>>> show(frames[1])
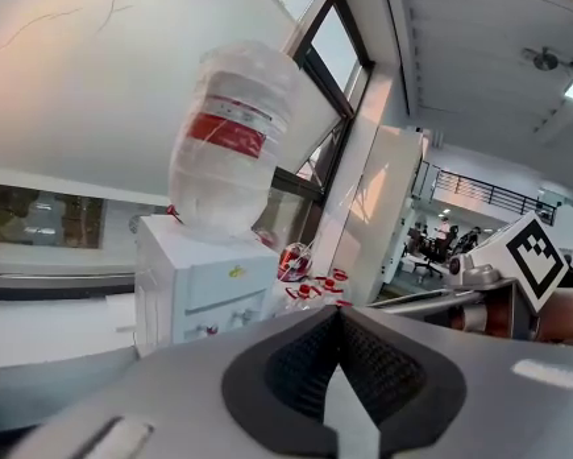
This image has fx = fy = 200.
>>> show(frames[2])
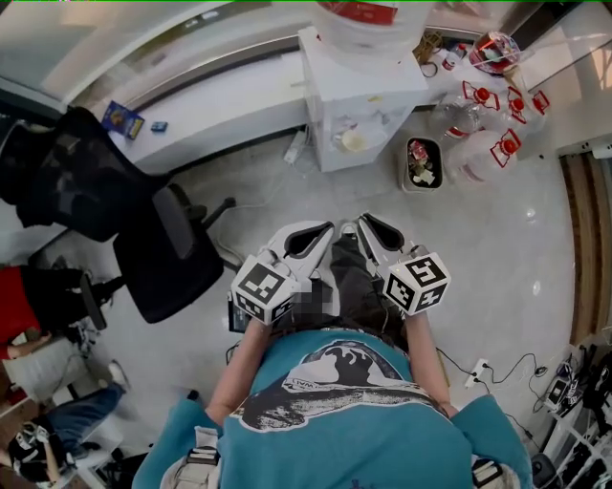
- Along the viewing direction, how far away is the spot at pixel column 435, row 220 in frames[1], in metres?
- 4.72 m
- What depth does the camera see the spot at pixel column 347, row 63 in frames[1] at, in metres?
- 1.47 m
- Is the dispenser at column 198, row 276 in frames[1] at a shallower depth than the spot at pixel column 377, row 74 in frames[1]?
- yes
